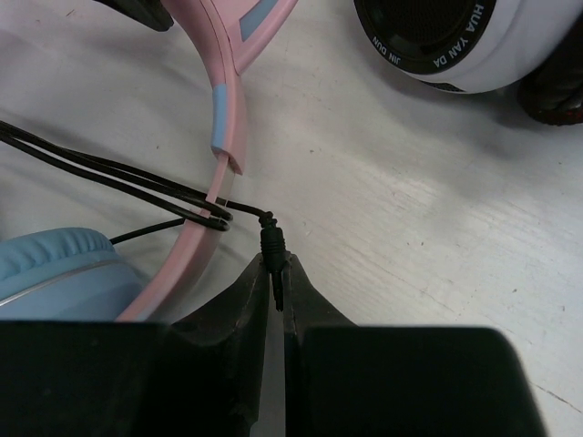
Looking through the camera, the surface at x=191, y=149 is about 6.8 in away.
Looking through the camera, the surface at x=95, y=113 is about 7.2 in away.
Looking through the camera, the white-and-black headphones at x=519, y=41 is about 4.4 in away.
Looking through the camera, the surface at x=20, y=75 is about 7.6 in away.
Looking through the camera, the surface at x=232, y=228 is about 6.4 in away.
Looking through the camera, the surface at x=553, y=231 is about 5.9 in away.
